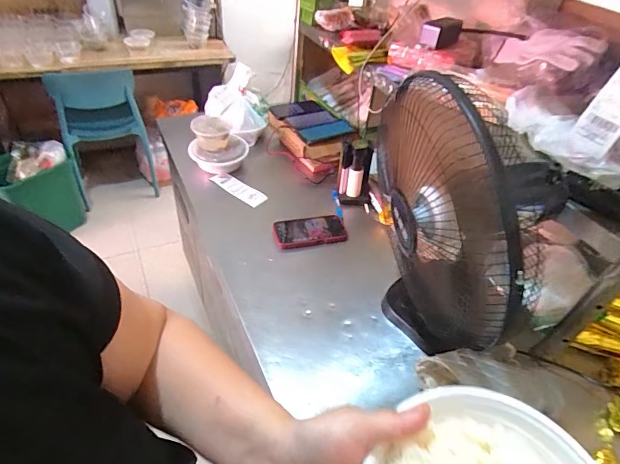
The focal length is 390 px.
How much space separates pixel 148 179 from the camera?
1947mm

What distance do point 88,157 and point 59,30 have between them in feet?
2.276

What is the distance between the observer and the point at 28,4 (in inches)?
62.22

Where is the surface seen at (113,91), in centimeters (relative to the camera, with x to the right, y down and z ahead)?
(-78.6, -56.1, 154.1)

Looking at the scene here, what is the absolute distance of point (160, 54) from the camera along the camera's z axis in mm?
1611

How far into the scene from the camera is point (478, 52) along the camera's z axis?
34.51 inches

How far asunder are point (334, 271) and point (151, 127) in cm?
140.6

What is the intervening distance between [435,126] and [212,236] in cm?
58.7

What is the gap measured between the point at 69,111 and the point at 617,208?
1783 millimetres

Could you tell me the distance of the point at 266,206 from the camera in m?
0.981

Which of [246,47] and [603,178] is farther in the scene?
[246,47]

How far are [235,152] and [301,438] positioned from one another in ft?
2.794

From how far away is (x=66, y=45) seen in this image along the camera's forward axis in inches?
57.93

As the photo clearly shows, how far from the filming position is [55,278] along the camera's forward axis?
25.0 centimetres

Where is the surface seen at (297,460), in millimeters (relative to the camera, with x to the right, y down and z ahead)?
(-9, 166, 281)

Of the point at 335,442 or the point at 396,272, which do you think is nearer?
the point at 335,442

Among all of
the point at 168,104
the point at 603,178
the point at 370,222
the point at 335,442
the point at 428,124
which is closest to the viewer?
the point at 335,442

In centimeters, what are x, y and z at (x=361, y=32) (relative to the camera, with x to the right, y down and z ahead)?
(13.1, -50.7, 98.0)

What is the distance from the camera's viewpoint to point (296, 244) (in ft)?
2.932

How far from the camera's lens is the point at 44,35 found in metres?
1.533

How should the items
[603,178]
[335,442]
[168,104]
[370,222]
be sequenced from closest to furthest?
[335,442] → [603,178] → [370,222] → [168,104]

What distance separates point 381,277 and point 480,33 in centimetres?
58.5

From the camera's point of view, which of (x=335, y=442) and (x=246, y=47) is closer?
(x=335, y=442)
